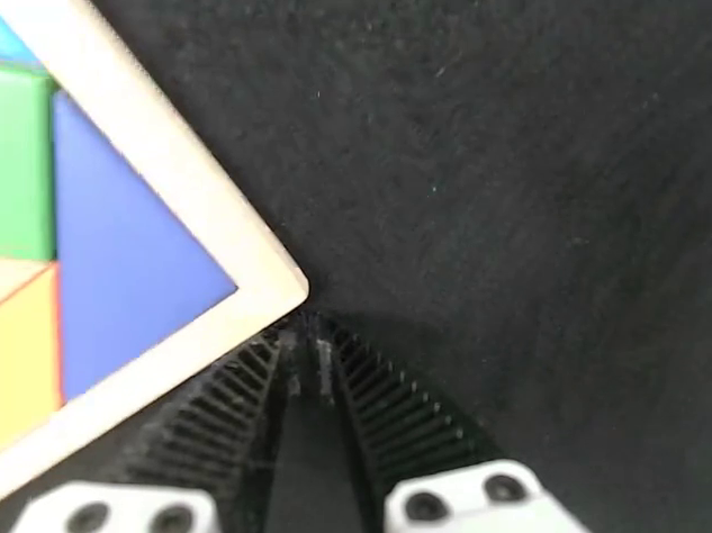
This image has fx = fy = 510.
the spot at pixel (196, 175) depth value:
10 centimeters
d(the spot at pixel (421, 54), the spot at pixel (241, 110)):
4 centimeters
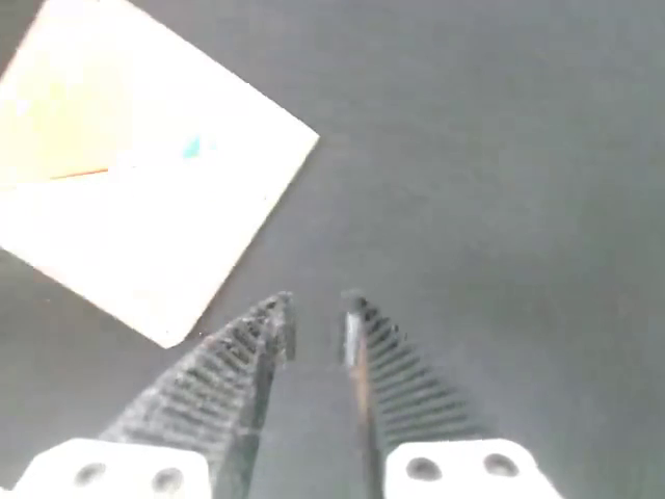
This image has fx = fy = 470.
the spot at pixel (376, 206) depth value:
22 centimeters
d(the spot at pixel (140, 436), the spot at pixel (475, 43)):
21 centimeters
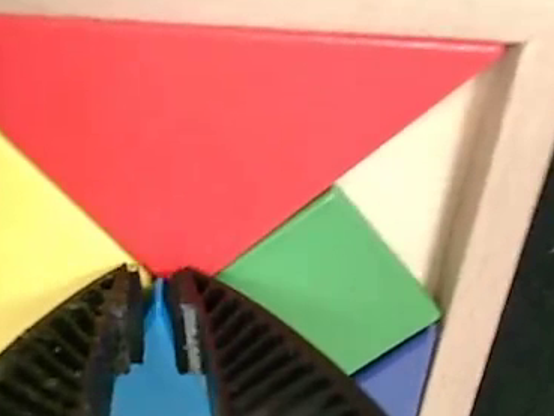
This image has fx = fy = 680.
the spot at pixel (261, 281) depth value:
13 centimeters
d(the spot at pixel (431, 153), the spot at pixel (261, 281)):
4 centimeters
